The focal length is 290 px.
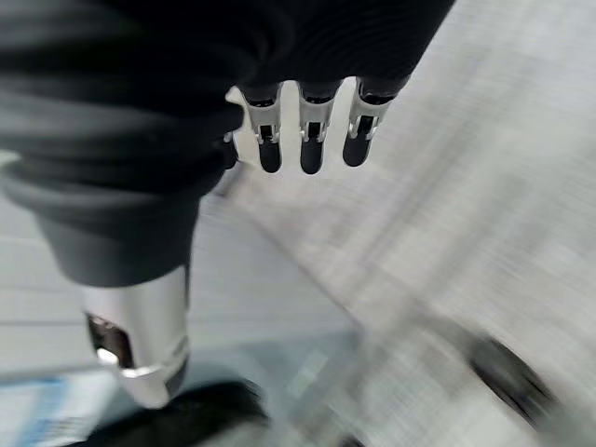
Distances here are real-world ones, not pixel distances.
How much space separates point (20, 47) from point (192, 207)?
0.119 feet

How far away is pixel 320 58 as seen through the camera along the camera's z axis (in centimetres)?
7.0

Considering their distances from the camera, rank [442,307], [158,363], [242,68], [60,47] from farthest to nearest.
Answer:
[442,307], [158,363], [242,68], [60,47]

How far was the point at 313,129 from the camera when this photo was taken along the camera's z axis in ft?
0.57

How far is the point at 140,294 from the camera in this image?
0.07 m

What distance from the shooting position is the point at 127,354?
8.0 cm

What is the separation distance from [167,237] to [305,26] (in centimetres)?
5.2

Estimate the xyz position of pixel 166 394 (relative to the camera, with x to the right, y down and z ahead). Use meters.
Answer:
(-0.045, 0.060, 0.113)

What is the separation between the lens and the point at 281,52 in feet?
0.21

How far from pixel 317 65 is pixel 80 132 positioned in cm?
5.5

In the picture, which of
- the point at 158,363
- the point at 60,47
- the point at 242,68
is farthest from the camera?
the point at 158,363

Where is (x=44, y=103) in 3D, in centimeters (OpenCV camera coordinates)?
(-3.3, -1.8, 4.0)

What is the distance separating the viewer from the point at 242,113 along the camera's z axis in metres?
0.07

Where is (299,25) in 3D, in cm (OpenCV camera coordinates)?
(0.3, -4.2, 5.9)

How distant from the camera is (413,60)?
7.3cm

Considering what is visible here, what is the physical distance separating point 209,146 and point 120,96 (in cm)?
1.7

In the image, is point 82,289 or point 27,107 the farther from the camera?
point 82,289

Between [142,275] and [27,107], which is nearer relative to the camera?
[27,107]

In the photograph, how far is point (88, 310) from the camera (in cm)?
7.0

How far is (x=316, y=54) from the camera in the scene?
0.07 meters

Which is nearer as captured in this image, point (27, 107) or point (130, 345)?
point (27, 107)

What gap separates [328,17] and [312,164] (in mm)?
149

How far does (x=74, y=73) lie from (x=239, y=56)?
0.03 metres
